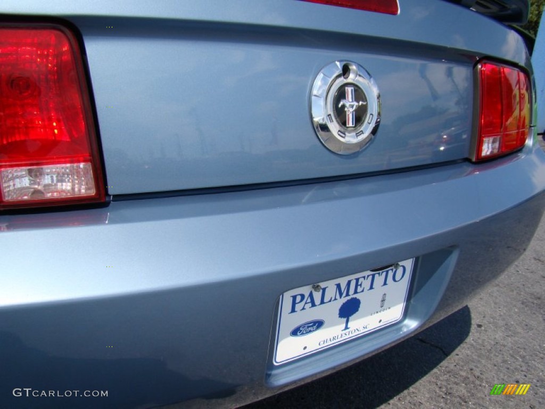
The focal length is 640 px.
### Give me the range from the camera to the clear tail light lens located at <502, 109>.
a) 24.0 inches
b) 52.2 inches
b

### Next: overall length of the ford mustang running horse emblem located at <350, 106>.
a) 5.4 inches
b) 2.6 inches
b

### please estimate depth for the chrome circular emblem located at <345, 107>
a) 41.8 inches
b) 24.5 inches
a

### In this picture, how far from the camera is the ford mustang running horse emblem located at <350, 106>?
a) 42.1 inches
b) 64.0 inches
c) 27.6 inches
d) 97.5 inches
a

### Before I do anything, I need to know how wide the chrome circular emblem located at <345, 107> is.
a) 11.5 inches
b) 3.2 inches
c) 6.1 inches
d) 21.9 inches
c

